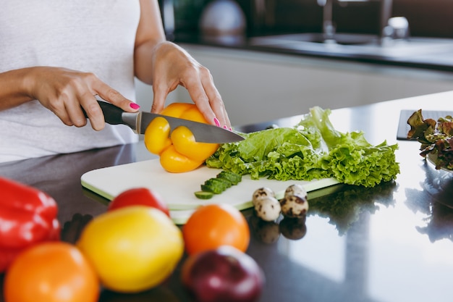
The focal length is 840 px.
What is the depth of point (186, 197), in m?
1.040
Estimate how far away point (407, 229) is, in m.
0.950
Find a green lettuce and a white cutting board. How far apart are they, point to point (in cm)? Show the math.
Green lettuce: at (308, 154), depth ≈ 110.3 cm
White cutting board: at (183, 185), depth ≈ 109.1 cm
Difference across the image ≈ 16.8 cm
Depth difference = 110.3 − 109.1 = 1.2 cm
Total distance = √(difference across the image² + depth difference²) = √(16.8² + 1.2²) = 16.8 cm
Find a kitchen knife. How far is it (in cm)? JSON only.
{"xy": [174, 122], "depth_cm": 113.0}
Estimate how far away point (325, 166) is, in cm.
109.4
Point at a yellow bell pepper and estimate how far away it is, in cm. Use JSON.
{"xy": [178, 140], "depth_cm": 112.0}
